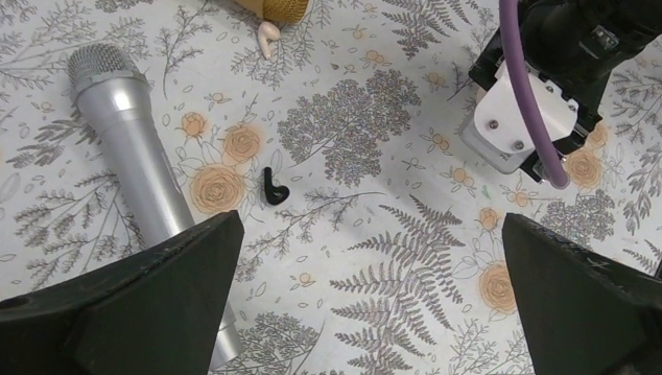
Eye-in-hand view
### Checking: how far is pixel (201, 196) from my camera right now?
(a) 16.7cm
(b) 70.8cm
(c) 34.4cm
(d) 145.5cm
(c) 34.4cm

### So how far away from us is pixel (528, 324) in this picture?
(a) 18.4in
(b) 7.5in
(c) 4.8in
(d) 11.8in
(c) 4.8in

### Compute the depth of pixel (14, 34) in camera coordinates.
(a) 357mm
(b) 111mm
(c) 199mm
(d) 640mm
(a) 357mm

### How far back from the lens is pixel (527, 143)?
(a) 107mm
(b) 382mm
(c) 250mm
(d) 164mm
(c) 250mm

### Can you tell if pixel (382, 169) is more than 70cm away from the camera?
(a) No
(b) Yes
(a) No

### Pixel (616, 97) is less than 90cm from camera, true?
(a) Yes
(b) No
(a) Yes

